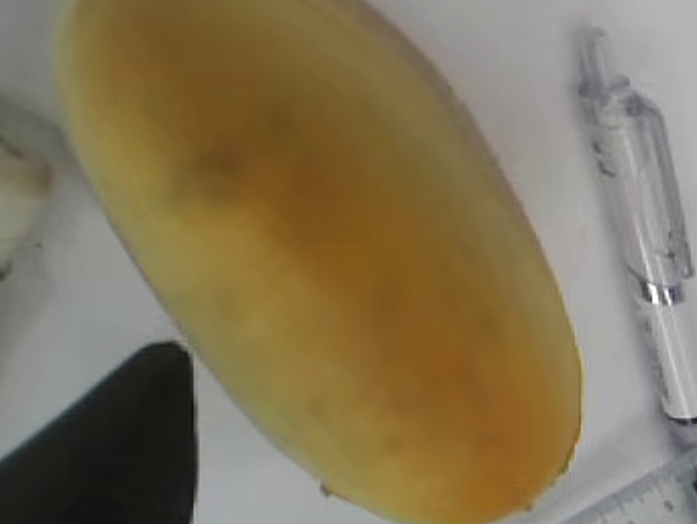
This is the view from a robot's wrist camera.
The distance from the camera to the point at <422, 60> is 19.6 cm.
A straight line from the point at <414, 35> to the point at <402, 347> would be 7.3 cm long.
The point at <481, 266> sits 15.5 cm from the camera.
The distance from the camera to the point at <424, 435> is 16.1 cm.
